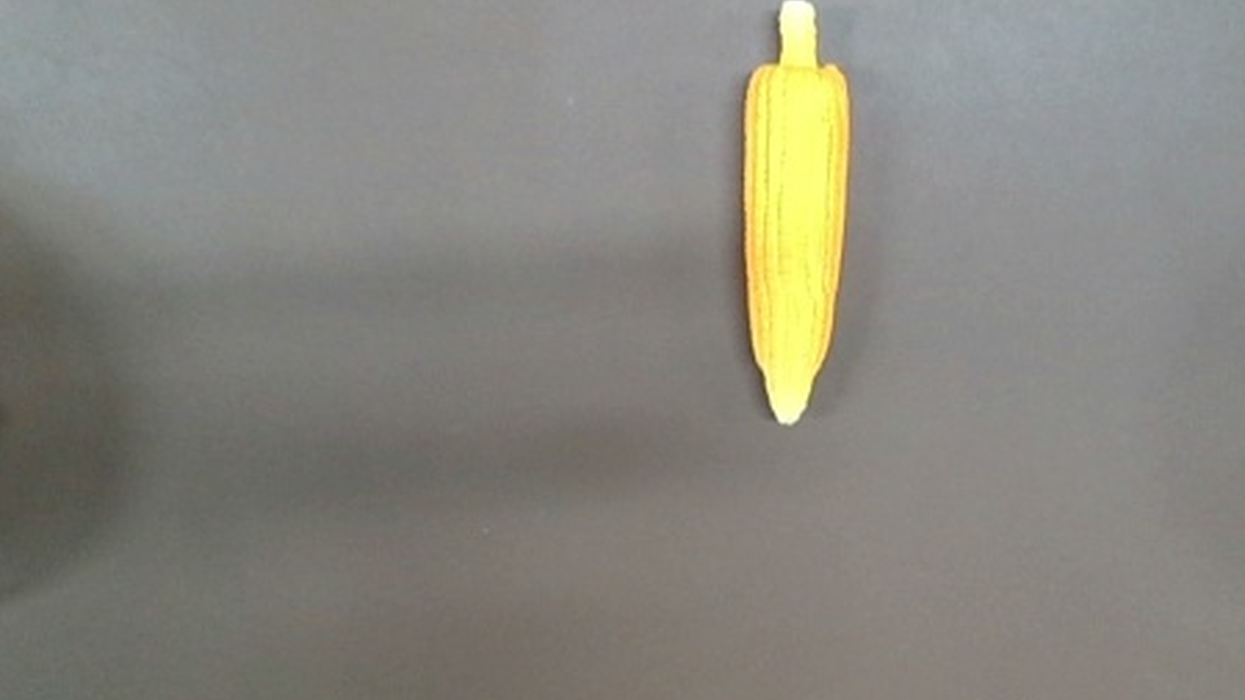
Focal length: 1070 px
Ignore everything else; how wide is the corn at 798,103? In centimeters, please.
4.9

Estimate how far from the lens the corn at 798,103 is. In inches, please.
20.1

